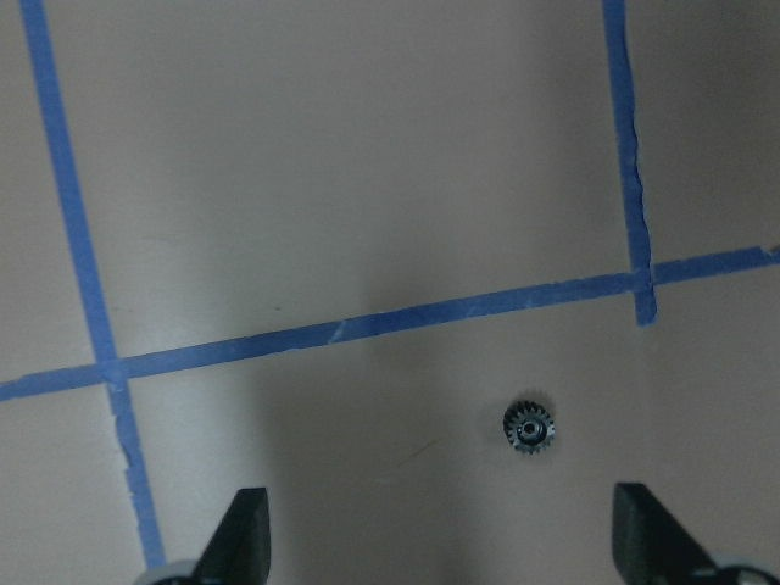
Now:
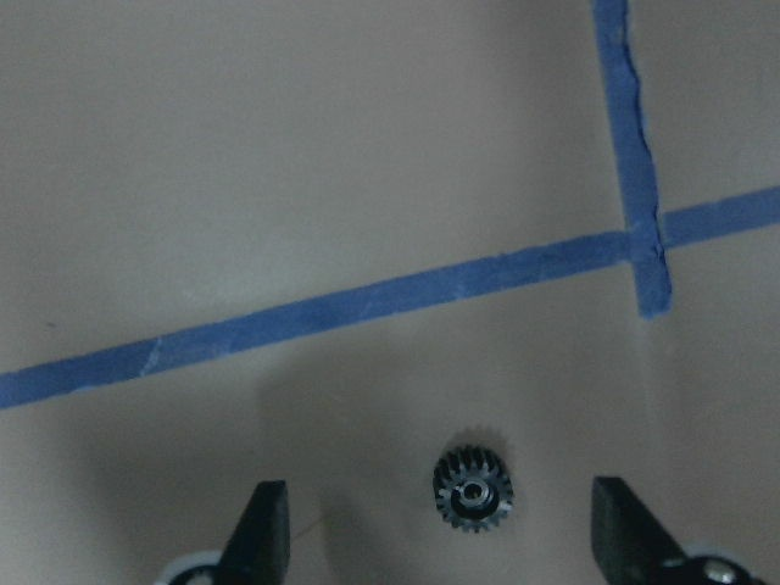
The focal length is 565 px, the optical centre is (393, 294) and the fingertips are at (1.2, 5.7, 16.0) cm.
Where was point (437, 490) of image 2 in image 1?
[508, 425]
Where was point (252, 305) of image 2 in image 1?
[401, 304]
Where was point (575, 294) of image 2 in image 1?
[599, 309]
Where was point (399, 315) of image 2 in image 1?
[490, 315]
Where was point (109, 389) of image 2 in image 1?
[307, 351]
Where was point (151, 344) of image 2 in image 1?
[337, 324]
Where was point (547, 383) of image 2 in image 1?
[578, 363]
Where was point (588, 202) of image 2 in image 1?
[609, 255]
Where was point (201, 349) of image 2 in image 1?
[368, 329]
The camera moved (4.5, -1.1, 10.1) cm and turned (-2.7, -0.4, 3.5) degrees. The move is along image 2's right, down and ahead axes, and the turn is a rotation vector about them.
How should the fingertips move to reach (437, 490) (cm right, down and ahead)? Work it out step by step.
In image 1: (508, 425)
Lens distortion: small
With the camera's turn undone = (508, 425) rotated by (2.7, 0.4, -3.5) degrees = (518, 390)
Parallax in y = 390 - 490 = -100 px
Pixels from centre = 390 - 294 = 96 px
Depth = (focal length * move down - pixels from centre * move ahead) / parallax = (565 * (-1.1) - 96 * 10.1) / (-100) = (-621.5 - 969.6) / (-100) = -1591.1 / (-100) = 15.9 cm
Right of the camera = (x - centre x) * depth / focal length = (437 - 393) * 15.9 / 565 = 1.2 cm
Down from the camera = (y - centre y) * depth / focal length = (490 - 294) * 15.9 / 565 = 5.5 cm
Offset = (right, down, depth) - fingertips = (1.2, 5.5, 15.9) - (1.2, 5.7, 16.0) = (0.0, -0.2, -0.1) cm
Between the fingers? yes
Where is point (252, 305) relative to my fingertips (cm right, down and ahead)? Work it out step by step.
In image 1: (401, 304)
Lens distortion: small
With the camera's turn undone = (401, 304) rotated by (2.7, 0.4, -3.5) degrees = (405, 277)
Parallax in x = 405 - 252 = 153 px
Pixels from centre = 405 - 393 = 12 px
Depth = (focal length * move right - pixels from centre * move ahead) / parallax = (565 * 4.5 - 12 * 10.1) / 153 = (2542.5 - 121.2) / 153 = 2421.3 / 153 = 15.8 cm
Right of the camera = (x - centre x) * depth / focal length = (252 - 393) * 15.8 / 565 = -3.9 cm
Down from the camera = (y - centre y) * depth / focal length = (305 - 294) * 15.8 / 565 = 0.3 cm
Offset = (right, down, depth) - fingertips = (-3.9, 0.3, 15.8) - (1.2, 5.7, 16.0) = (-5.1, -5.4, -0.2) cm
Between the fingers? no
